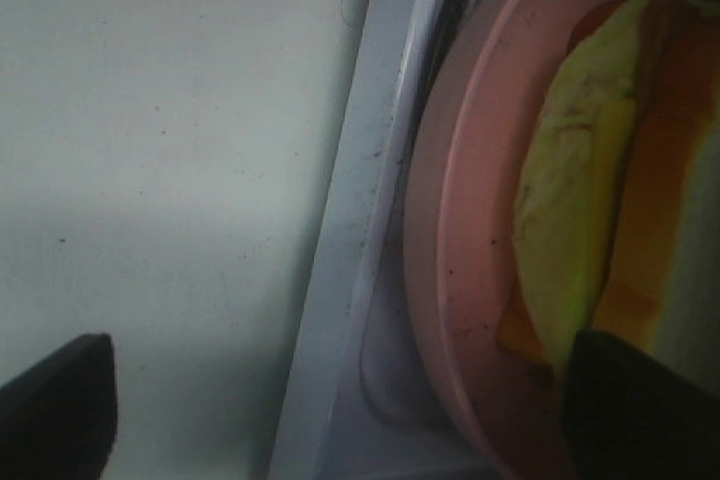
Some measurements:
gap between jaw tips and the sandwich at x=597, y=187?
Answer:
13.1 centimetres
